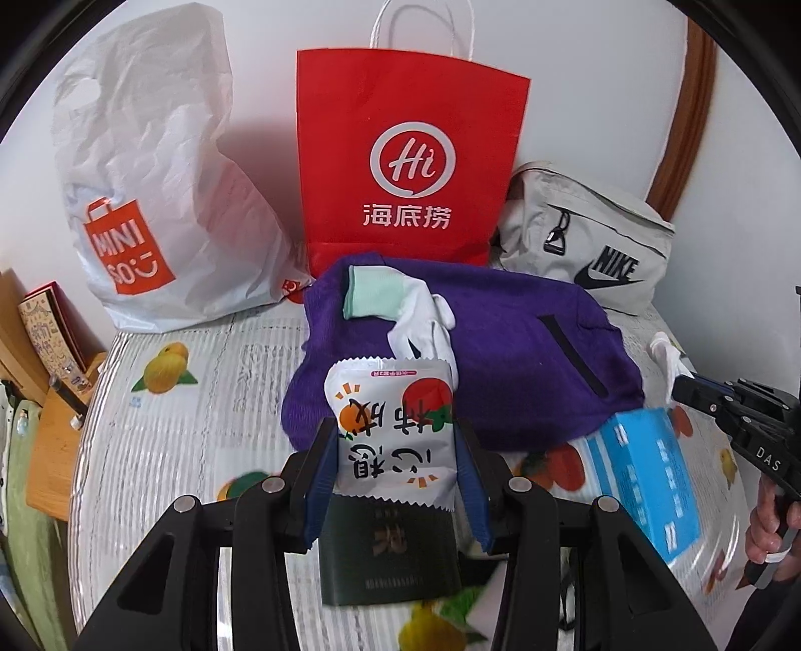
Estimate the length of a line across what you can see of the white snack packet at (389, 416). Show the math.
Real size ~ 5.7 cm
Edge pixels: (386, 358), (395, 502)
Apparent size = sqrt((395 - 386)**2 + (502 - 358)**2) = 144 px
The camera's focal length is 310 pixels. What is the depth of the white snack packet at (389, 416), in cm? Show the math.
Depth = focal length * real size / apparent size = 310 * 5.7 / 144 = 12.3 cm
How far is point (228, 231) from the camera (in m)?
0.229
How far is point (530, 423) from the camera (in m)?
0.231
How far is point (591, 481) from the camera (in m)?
0.233
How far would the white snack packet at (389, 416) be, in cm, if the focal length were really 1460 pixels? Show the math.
Depth = focal length * real size / apparent size = 1460 * 5.7 / 144 = 57.8 cm
